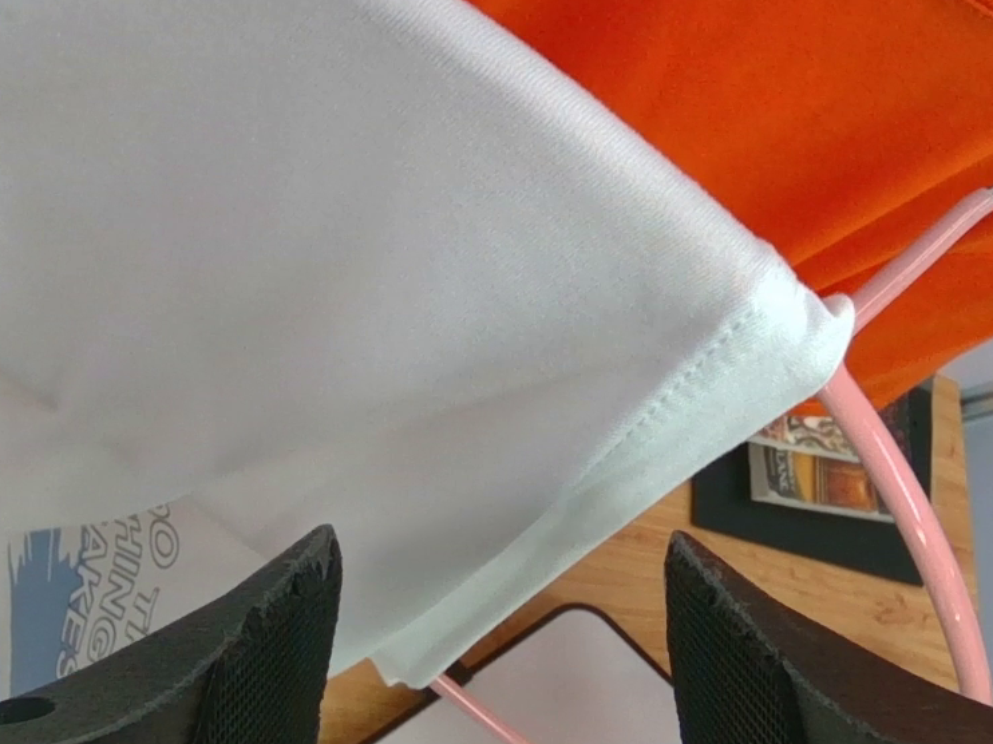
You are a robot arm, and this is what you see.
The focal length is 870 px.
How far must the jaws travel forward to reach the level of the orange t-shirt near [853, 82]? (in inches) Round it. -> approx. 7 in
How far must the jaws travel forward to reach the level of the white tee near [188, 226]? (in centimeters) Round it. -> approx. 5 cm
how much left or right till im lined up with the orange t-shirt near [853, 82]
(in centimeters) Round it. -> 10 cm right
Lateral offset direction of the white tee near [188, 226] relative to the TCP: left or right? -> left
